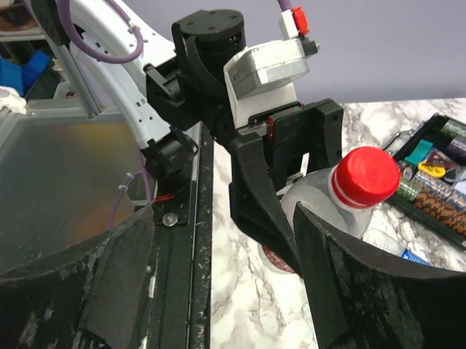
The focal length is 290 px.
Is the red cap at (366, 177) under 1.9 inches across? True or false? True.
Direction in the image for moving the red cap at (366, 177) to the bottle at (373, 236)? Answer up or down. Down.
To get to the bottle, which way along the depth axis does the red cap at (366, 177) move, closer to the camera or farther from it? Farther.
